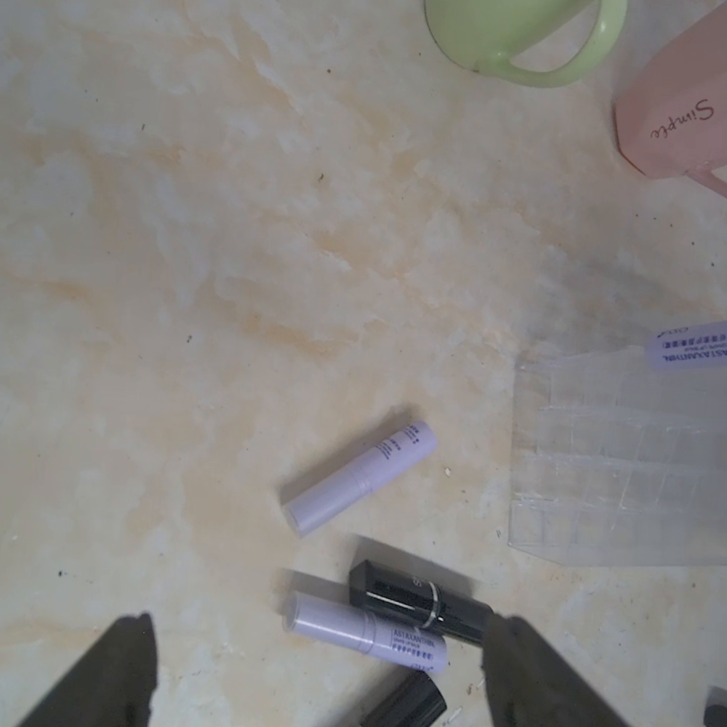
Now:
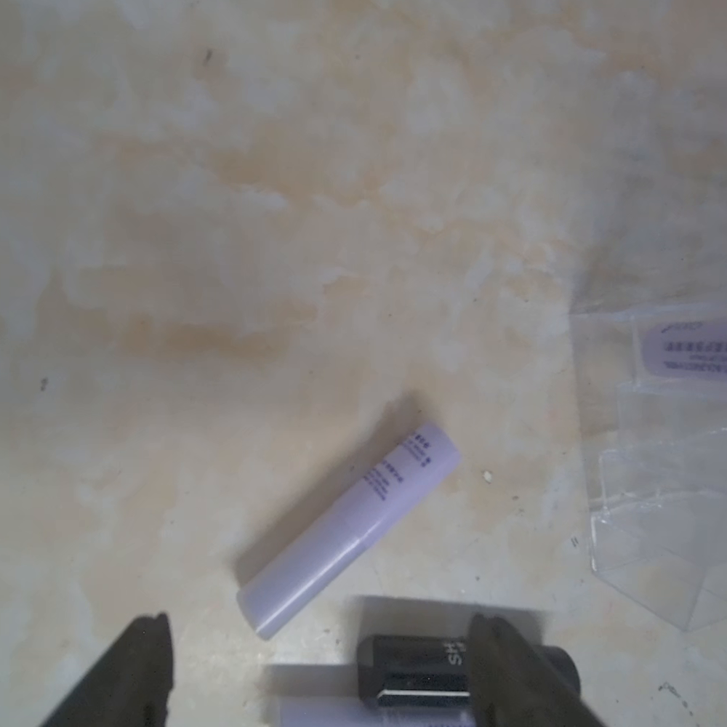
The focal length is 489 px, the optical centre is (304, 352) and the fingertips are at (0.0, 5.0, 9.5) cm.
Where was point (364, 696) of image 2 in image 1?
[353, 602]
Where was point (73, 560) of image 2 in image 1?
[180, 459]
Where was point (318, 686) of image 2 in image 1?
[323, 590]
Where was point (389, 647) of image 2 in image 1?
[376, 567]
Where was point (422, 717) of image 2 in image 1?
[391, 621]
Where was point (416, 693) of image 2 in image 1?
[389, 600]
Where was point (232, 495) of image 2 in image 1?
[287, 441]
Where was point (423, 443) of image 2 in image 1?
[415, 430]
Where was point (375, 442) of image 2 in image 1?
[381, 429]
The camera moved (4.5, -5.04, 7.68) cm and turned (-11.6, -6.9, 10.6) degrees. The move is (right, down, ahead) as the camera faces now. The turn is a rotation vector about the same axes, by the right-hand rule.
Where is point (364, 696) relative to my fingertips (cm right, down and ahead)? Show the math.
Same point in image 1: (353, 602)
Lens distortion: small
Without the rotation = (353, 602) rotated by (11.6, 6.9, -10.6) degrees = (442, 475)
Shift in y = 475 - 696 = -221 px
Pixels from centre = 475 - 352 = 123 px
Depth = (focal length * move down - pixels from centre * move ahead) / shift = (489 * (-5.04) - 123 * 7.68) / (-221) = (-2464.56 - 944.64) / (-221) = -3409.2 / (-221) = 15.4 cm
Right of the camera: about 1.9 cm
Down from the camera: about 10.1 cm
From the fingertips = (right, down, depth) - fingertips = (1.9, 10.1, 15.4) - (0.0, 5.0, 9.5) = (1.9, 5.1, 5.9) cm
Between the fingers? no
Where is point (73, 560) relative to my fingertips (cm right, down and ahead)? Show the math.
Same point in image 1: (180, 459)
Lens distortion: small
Without the rotation = (180, 459) rotated by (11.6, 6.9, -10.6) degrees = (255, 372)
Shift in y = 372 - 560 = -188 px
Pixels from centre = 372 - 352 = 20 px
Depth = (focal length * move down - pixels from centre * move ahead) / shift = (489 * (-5.04) - 20 * 7.68) / (-188) = (-2464.56 - 153.6) / (-188) = -2618.16 / (-188) = 13.9 cm
Right of the camera: about -6.6 cm
Down from the camera: about 5.5 cm
From the fingertips = (right, down, depth) - fingertips = (-6.6, 5.5, 13.9) - (0.0, 5.0, 9.5) = (-6.6, 0.5, 4.4) cm
Between the fingers? no
